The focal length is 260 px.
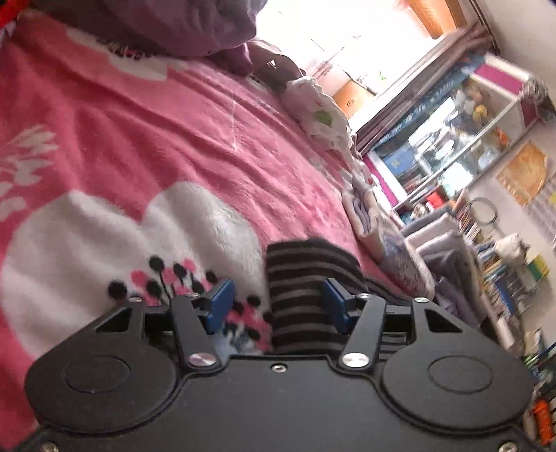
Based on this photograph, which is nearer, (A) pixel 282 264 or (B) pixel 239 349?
(B) pixel 239 349

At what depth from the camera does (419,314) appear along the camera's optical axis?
0.078 metres

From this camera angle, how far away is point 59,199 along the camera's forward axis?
3.85 inches

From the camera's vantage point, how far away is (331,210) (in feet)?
1.187

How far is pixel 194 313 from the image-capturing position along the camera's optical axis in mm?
85

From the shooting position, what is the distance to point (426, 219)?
0.618 meters

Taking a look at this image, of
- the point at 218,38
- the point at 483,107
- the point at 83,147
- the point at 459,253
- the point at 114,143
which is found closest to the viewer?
the point at 83,147

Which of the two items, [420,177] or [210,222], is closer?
[210,222]

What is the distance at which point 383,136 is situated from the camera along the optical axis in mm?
1986

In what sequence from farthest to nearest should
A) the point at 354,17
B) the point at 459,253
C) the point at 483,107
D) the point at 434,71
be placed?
the point at 354,17
the point at 434,71
the point at 483,107
the point at 459,253

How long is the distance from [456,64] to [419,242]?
2.127 meters

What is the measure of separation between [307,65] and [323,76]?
261mm

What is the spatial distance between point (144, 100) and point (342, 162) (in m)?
0.533

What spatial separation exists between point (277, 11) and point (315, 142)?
2910 millimetres

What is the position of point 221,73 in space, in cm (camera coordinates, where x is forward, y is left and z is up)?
(45.1, 11.7, 30.4)

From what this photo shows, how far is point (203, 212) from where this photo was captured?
0.173 m

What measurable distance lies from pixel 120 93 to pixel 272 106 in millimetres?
403

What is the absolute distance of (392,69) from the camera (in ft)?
8.553

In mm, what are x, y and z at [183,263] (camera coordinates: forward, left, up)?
(139, 55, -23)

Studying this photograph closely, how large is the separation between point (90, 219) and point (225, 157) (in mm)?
155

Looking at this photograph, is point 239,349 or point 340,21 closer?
point 239,349

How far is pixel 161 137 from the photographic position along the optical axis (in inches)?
7.26

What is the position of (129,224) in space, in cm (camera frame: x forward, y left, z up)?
(12.5, 8.2, -0.1)
